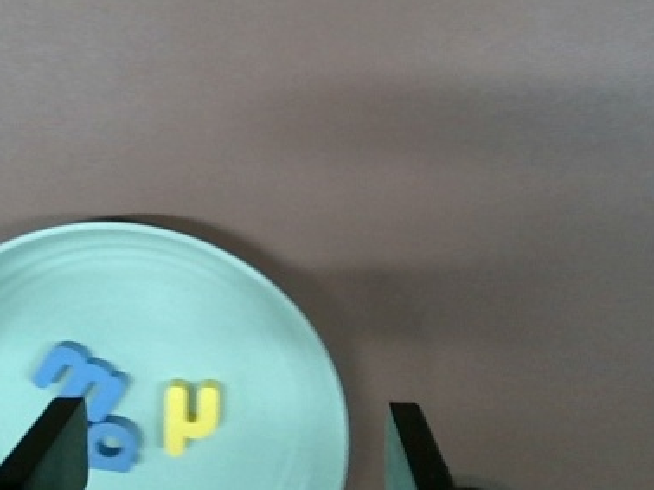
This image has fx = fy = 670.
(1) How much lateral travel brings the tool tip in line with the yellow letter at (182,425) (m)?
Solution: Left 0.033 m.
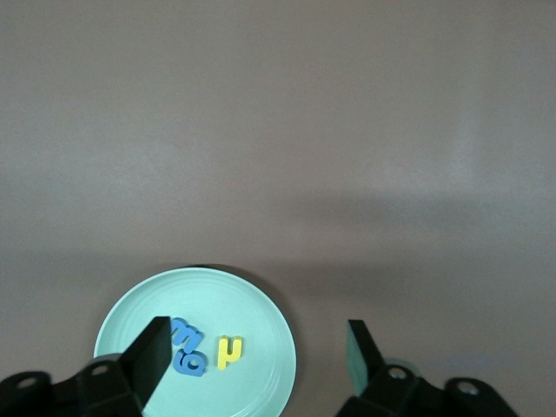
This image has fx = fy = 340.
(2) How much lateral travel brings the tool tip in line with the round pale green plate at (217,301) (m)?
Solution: Left 0.056 m.
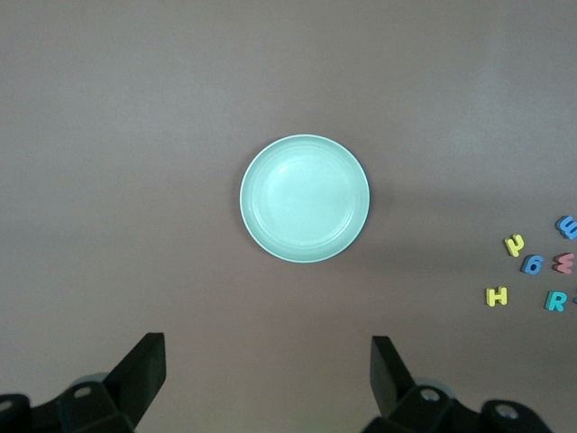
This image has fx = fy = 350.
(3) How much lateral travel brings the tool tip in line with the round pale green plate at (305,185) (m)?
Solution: Right 0.031 m.
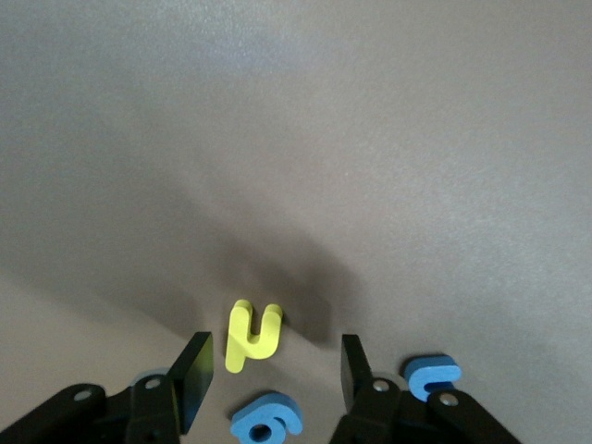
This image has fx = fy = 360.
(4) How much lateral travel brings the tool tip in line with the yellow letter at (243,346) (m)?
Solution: Left 0.015 m.
